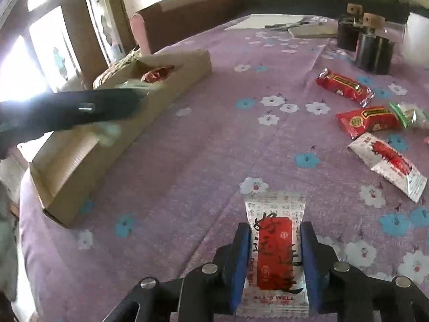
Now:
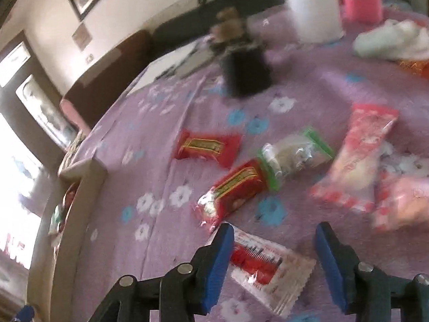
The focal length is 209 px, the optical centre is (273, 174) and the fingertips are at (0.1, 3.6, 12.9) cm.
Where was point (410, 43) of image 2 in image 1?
out of view
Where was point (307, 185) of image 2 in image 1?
[420, 137]
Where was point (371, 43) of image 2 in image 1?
out of view
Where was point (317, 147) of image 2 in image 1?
[427, 120]
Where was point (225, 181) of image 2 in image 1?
[372, 109]
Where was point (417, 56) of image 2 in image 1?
out of view
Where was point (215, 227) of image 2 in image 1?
[357, 135]
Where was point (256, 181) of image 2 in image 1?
[394, 118]
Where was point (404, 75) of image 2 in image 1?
out of view
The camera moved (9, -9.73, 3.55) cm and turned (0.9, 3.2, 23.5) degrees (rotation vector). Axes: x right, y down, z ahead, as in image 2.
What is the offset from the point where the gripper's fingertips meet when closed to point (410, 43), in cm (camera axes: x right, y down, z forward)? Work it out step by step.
In image 1: out of view, so can't triangulate
Depth ≈ 16.3 cm
Right of the camera ≈ 15.5 cm
Down from the camera ≈ -14.8 cm
Offset = (right, down, depth) − fingertips = (15.5, -14.8, 16.3) − (0.1, 3.6, 12.9) = (15.4, -18.4, 3.4) cm
Would closing now pinch that exact spot? no
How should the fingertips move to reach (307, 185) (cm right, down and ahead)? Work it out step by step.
In image 1: (420, 137)
Lens distortion: too large to triangulate
Depth ≈ 14.7 cm
Right of the camera = (x − centre x) × depth / focal length = (307 − 273) × 14.7 / 209 = 2.4 cm
Down from the camera = (y − centre y) × depth / focal length = (185 − 174) × 14.7 / 209 = 0.8 cm
Offset = (right, down, depth) − fingertips = (2.4, 0.8, 14.7) − (0.1, 3.6, 12.9) = (2.3, -2.8, 1.8) cm
Would closing now pinch that exact spot? no
